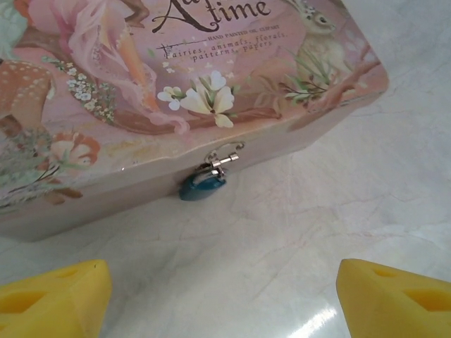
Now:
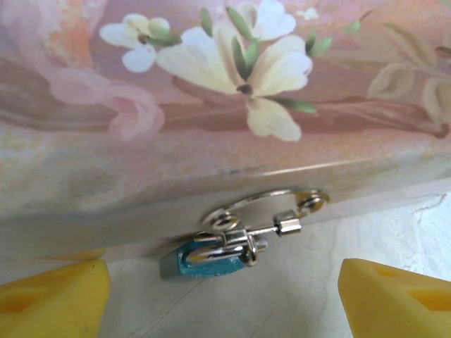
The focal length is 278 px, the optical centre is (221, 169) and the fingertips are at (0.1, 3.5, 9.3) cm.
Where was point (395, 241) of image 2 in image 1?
[276, 169]
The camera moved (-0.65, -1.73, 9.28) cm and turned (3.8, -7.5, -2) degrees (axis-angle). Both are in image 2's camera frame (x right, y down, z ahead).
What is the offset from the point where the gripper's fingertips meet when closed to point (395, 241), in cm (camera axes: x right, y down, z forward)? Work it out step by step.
Same point in image 1: (276, 169)
Lens distortion: small
Without the rotation = (276, 169) rotated by (-3.8, 7.5, 2) degrees = (315, 190)
Disparity in x = 315 - 395 = -80 px
Pixels from centre = 315 - 221 = 94 px
Depth = (focal length * move right - pixels from centre * move ahead) / disparity = (278 * (-0.65) - 94 * 9.28) / (-80) = (-180.7 - 872.32) / (-80) = -1053.02 / (-80) = 13.2 cm
Right of the camera = (x - centre x) * depth / focal length = (395 - 221) * 13.2 / 278 = 8.3 cm
Down from the camera = (y - centre y) * depth / focal length = (241 - 169) * 13.2 / 278 = 3.4 cm
Offset = (right, down, depth) - fingertips = (8.3, 3.4, 13.2) - (0.1, 3.5, 9.3) = (8.2, -0.1, 3.9) cm
If I closed now, would that point be between the fingertips? no
